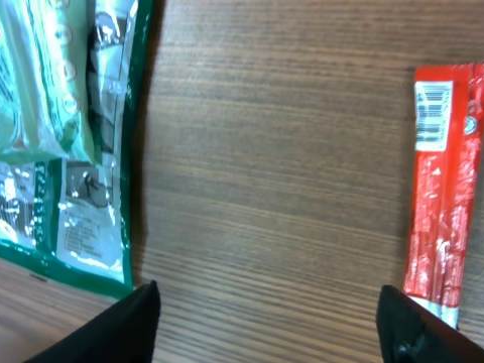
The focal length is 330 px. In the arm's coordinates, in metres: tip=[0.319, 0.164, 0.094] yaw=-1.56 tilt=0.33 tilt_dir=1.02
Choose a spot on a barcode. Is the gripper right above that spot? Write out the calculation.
Barcode: pixel (434, 92)
Where the gripper would land: (319, 197)
Gap right in the image ≈ 0.054 m
Gap up in the image ≈ 0.059 m
Image right, in the arm's axes = (cos(yaw), sin(yaw)) = (cos(-1.56), sin(-1.56)) = (0.011, -1.000)
Image up, in the arm's axes = (-sin(yaw), cos(yaw)) = (1.000, 0.011)
Move = gap right × image right + gap up × image up = 0.054 × (0.011, -1.000) + 0.059 × (1.000, 0.011) = (0.060, -0.053) m
New position = tip + move = (0.319, 0.164) + (0.060, -0.053) = (0.379, 0.111) m
Distance to move = √(0.060² + (-0.053)²) = 0.080 m
Lined up (within 0.02 m)? 0.080 ≥ 0.02, so no
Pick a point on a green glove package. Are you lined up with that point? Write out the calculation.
Green glove package: pixel (56, 198)
Where the gripper would land: (319, 197)
Gap right in the image ≈ -0.195 m
Gap up in the image ≈ -0.017 m
Image right, in the arm's axes = (cos(yaw), sin(yaw)) = (cos(-1.56), sin(-1.56)) = (0.011, -1.000)
Image up, in the arm's axes = (-sin(yaw), cos(yaw)) = (1.000, 0.011)
Move = gap right × image right + gap up × image up = -0.195 × (0.011, -1.000) + (-0.017) × (1.000, 0.011) = (-0.019, 0.195) m
New position = tip + move = (0.319, 0.164) + (-0.019, 0.195) = (0.300, 0.359) m
Distance to move = √((-0.019)² + 0.195²) = 0.196 m
Lined up (within 0.02 m)? 0.196 ≥ 0.02, so no
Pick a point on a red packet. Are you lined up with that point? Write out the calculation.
Red packet: pixel (454, 87)
Where the gripper would land: (319, 197)
Gap right in the image ≈ 0.062 m
Gap up in the image ≈ 0.061 m
Image right, in the arm's axes = (cos(yaw), sin(yaw)) = (cos(-1.56), sin(-1.56)) = (0.011, -1.000)
Image up, in the arm's axes = (-sin(yaw), cos(yaw)) = (1.000, 0.011)
Move = gap right × image right + gap up × image up = 0.062 × (0.011, -1.000) + 0.061 × (1.000, 0.011) = (0.062, -0.061) m
New position = tip + move = (0.319, 0.164) + (0.062, -0.061) = (0.381, 0.103) m
Distance to move = √(0.062² + (-0.061)²) = 0.087 m
Lined up (within 0.02 m)? 0.087 ≥ 0.02, so no
